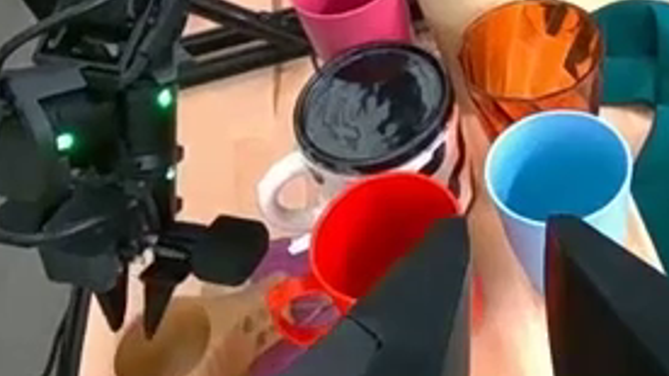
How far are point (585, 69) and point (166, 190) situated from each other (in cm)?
27.7

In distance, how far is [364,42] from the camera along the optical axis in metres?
0.51

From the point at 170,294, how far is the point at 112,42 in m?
0.19

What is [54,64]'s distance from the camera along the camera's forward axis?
1.550ft

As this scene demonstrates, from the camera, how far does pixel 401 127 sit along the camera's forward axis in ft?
1.52

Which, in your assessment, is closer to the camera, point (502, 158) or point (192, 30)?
point (502, 158)

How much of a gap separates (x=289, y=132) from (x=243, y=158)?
2.16 inches

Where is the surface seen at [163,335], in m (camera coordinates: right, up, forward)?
(-0.128, -0.111, 0.637)

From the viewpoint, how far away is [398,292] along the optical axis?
8.1cm

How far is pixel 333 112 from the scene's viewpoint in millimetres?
486

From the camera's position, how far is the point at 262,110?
2.872ft

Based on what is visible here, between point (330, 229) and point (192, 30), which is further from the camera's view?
point (192, 30)

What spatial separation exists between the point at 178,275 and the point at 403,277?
0.49 metres

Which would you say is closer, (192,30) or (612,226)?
(612,226)

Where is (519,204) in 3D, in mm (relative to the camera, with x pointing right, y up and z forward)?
(107, -10, 445)

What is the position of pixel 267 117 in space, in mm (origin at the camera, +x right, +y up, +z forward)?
(-69, 77, 866)

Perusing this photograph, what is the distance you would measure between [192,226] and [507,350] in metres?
0.22

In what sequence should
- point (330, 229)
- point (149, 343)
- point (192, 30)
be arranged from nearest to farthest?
point (330, 229)
point (149, 343)
point (192, 30)

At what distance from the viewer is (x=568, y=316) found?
0.09 meters

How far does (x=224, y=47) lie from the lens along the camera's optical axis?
0.95m

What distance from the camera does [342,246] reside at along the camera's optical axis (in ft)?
1.52

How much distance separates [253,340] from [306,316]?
0.524ft

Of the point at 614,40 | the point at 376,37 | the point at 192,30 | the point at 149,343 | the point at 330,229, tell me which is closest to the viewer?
the point at 330,229
